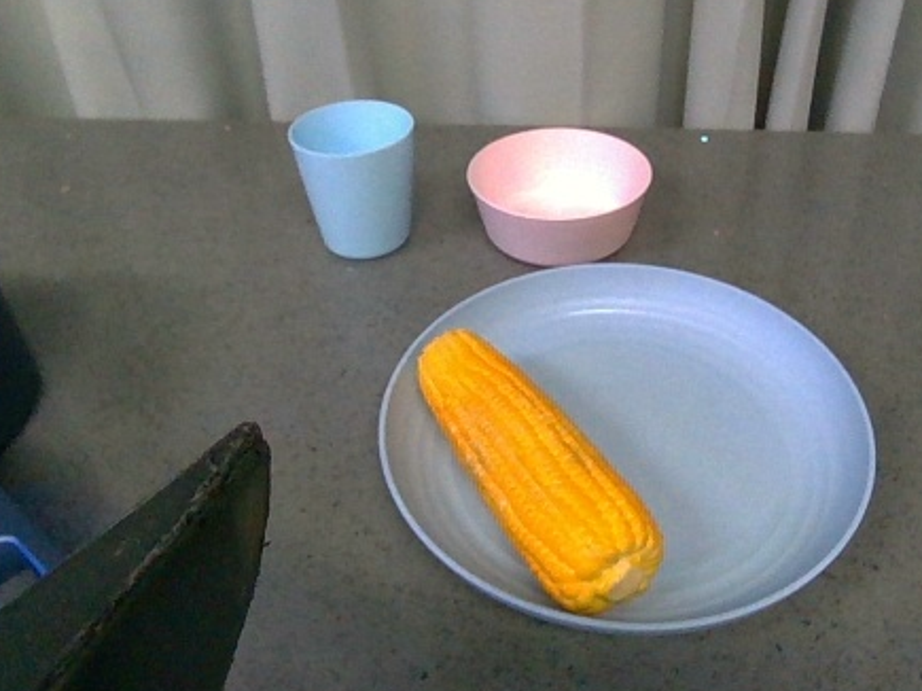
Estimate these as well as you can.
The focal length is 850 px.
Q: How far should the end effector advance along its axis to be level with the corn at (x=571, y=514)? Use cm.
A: about 15 cm
